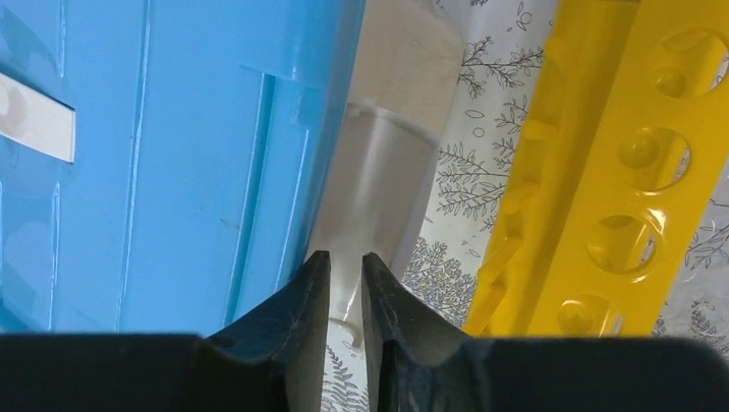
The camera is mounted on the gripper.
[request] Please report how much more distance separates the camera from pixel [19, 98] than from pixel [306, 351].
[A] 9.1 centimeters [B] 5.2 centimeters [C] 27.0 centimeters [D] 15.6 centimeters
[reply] [A] 9.1 centimeters
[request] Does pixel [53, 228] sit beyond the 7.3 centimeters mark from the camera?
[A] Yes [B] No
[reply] [A] Yes
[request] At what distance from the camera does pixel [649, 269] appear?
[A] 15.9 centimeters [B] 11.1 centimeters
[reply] [A] 15.9 centimeters
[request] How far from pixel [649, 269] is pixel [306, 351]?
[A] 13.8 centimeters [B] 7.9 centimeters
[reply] [A] 13.8 centimeters
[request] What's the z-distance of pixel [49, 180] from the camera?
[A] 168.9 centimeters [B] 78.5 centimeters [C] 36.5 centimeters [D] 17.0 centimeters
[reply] [D] 17.0 centimeters
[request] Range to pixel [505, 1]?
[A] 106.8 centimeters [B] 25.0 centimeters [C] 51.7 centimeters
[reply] [B] 25.0 centimeters
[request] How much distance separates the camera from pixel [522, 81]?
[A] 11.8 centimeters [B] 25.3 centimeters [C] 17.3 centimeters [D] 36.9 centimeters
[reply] [B] 25.3 centimeters
